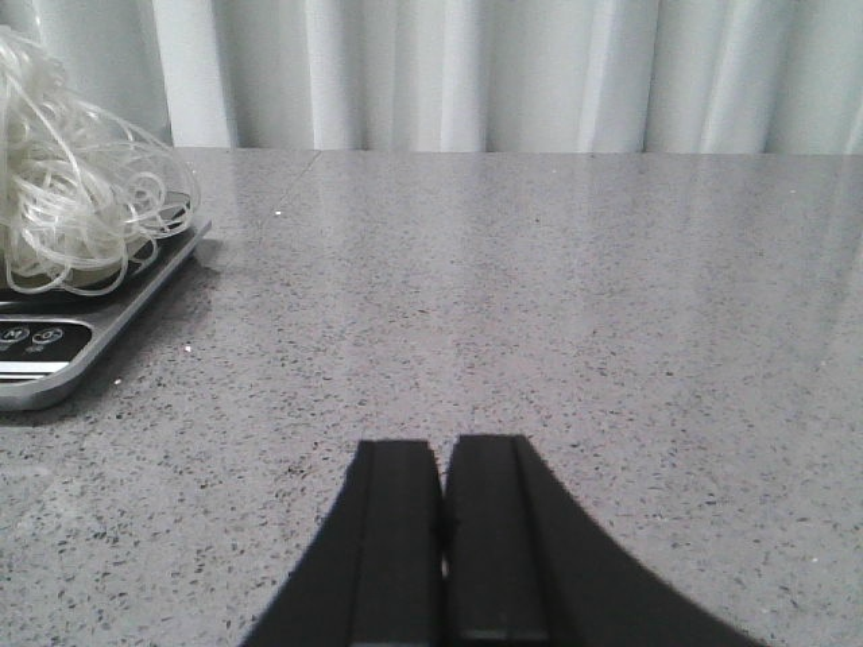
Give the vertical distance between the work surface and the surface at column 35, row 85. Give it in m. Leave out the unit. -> 0.113
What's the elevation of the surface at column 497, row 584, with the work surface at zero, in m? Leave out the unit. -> 0.099
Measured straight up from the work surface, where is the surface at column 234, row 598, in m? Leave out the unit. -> 0.000
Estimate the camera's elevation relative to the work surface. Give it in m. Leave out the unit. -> 0.162
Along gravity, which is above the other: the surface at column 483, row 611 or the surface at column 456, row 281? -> surface at column 483, row 611
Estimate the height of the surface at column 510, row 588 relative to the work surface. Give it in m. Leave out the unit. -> 0.099
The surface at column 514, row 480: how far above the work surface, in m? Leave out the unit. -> 0.097
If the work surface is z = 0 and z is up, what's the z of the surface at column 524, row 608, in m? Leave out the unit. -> 0.100
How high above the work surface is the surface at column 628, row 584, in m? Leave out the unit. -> 0.104
